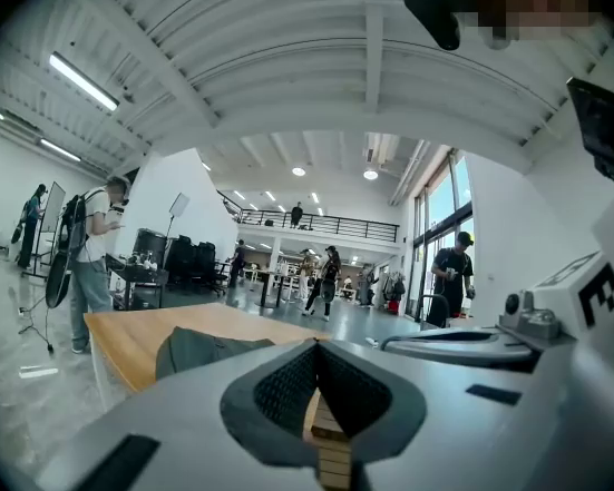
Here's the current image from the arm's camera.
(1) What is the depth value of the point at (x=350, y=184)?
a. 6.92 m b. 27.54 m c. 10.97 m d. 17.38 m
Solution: a.
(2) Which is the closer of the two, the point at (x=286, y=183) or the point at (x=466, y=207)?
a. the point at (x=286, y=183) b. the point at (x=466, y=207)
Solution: b.
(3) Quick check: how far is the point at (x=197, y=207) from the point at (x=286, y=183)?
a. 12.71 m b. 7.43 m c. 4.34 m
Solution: c.
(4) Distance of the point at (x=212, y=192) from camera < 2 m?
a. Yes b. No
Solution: b.
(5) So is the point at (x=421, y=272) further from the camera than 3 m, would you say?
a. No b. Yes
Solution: b.
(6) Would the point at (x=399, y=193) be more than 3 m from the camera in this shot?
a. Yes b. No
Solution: a.
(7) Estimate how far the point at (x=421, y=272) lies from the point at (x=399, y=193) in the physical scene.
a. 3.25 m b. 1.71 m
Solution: a.
